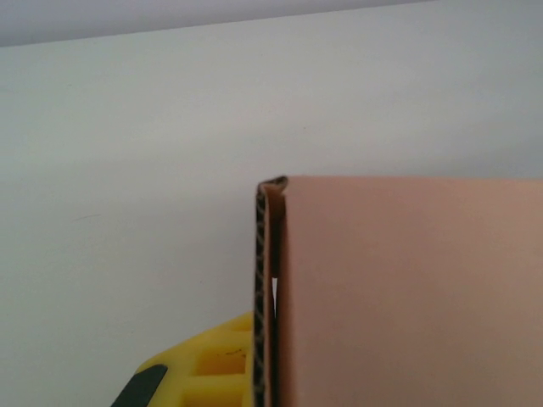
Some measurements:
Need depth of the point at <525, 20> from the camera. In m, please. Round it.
Approx. 0.49 m.
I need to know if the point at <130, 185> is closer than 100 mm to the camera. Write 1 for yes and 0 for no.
0
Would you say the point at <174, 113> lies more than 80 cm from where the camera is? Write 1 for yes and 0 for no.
0
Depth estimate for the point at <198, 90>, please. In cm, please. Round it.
Approx. 35 cm.
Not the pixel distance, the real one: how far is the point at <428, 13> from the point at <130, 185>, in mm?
Approx. 480 mm.
